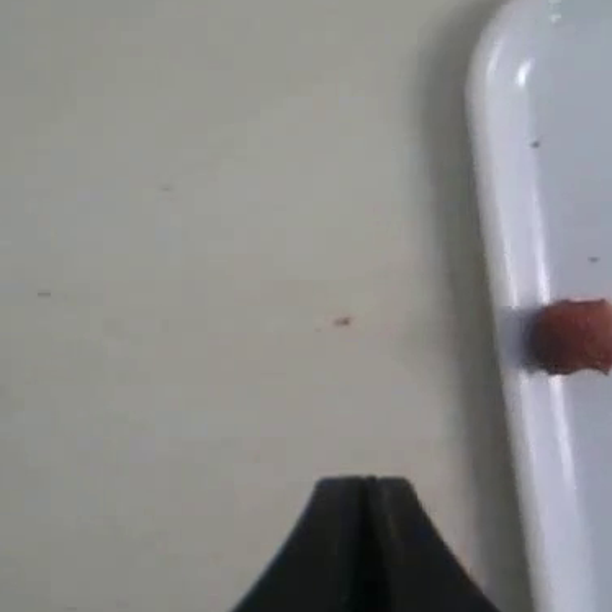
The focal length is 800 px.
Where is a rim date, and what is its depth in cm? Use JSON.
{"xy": [573, 336], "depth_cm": 22.9}
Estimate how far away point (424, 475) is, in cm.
25.7
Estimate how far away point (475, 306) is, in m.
0.25
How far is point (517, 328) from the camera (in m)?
0.25
